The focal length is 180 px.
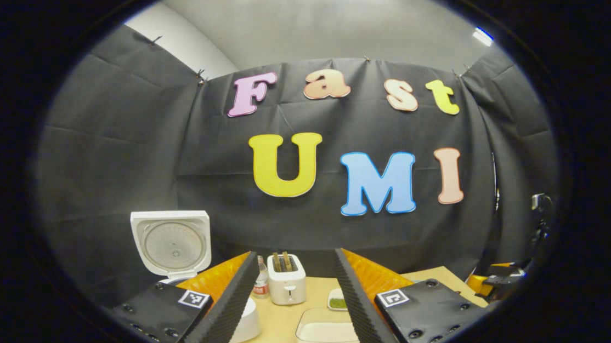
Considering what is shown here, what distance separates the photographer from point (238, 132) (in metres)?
0.890

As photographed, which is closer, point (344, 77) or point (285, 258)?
point (285, 258)

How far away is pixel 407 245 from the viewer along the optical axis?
2.336ft

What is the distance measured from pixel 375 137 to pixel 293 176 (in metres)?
0.459

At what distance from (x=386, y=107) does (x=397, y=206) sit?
57.7 centimetres

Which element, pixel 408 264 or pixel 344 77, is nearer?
pixel 408 264

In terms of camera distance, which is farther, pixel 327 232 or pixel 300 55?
pixel 300 55

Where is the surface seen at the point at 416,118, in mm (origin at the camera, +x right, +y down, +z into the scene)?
(611, -337, 779)

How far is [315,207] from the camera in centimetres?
80.5

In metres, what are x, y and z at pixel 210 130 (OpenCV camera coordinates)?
(-0.563, -0.290, 0.916)

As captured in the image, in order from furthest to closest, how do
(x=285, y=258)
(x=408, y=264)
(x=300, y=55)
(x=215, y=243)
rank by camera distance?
(x=300, y=55) → (x=215, y=243) → (x=408, y=264) → (x=285, y=258)

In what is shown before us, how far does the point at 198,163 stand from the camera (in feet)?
2.930

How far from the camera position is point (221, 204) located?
33.48 inches

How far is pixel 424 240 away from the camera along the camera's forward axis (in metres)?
0.700

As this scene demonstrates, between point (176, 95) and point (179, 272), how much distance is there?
3.854 ft

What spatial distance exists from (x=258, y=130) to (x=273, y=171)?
263 mm

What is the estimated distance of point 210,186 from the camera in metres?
0.866

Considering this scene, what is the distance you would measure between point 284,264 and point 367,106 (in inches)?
36.87

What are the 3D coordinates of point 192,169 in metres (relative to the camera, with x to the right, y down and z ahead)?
(-0.672, -0.020, 0.892)

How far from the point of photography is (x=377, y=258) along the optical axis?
0.729m

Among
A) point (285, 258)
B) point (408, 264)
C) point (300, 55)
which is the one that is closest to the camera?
point (285, 258)

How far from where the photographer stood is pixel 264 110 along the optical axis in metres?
0.889

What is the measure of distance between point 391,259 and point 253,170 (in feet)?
2.925
